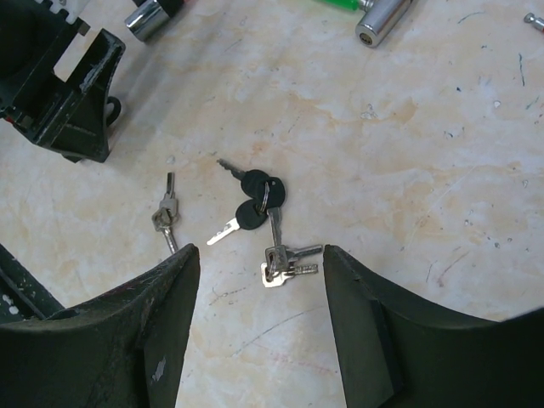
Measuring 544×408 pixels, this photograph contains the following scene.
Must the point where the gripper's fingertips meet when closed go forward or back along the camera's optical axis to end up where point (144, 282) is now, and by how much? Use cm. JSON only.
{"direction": "back", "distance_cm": 5.0}

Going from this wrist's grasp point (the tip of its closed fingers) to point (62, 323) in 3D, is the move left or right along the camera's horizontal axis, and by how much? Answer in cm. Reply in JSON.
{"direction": "left", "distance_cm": 3.8}

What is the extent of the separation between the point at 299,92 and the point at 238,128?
5.9cm

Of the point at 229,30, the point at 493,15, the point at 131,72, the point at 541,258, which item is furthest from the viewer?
the point at 131,72

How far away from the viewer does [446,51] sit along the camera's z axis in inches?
9.37

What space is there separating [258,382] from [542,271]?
189 millimetres

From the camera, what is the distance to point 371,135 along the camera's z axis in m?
0.242

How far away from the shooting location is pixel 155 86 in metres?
0.326

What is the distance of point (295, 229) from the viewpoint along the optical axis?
24.5cm

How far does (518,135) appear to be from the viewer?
0.690 ft

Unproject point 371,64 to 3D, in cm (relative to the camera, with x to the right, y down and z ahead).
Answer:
(7.7, -11.0, 25.5)

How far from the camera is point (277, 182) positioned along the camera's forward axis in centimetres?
25.0

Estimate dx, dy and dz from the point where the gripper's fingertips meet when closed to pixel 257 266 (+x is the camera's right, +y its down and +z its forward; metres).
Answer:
(-0.007, 0.024, 0.099)

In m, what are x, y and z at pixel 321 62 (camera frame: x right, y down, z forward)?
(0.041, -0.117, 0.270)

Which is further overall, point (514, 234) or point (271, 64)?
point (271, 64)

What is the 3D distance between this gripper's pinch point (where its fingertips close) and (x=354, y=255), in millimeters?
99

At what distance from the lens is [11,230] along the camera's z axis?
1.137 feet

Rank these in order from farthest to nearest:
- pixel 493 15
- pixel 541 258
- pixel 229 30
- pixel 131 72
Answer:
pixel 131 72 > pixel 229 30 > pixel 493 15 > pixel 541 258

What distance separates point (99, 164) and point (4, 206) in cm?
13.2

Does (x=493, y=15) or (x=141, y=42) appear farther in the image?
(x=141, y=42)

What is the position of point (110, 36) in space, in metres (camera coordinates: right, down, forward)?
(-0.120, -0.127, 0.246)

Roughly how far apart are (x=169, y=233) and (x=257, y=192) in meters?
0.085

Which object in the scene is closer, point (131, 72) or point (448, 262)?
point (448, 262)

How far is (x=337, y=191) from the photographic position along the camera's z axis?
0.241 m

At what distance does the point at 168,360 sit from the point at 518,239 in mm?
205

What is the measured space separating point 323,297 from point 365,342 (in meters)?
0.140

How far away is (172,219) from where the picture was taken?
278 millimetres
